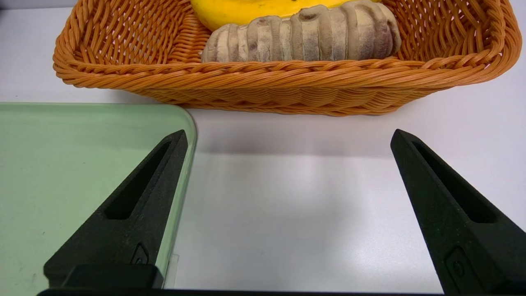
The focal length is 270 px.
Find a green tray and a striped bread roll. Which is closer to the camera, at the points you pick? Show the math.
Green tray: at (61, 164), depth ≈ 24.9 cm
Striped bread roll: at (304, 35), depth ≈ 18.3 cm
Compare the depths: 18.3 < 24.9
Answer: striped bread roll
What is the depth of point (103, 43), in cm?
21.4
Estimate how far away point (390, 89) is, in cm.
16.0
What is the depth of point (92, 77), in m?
0.17
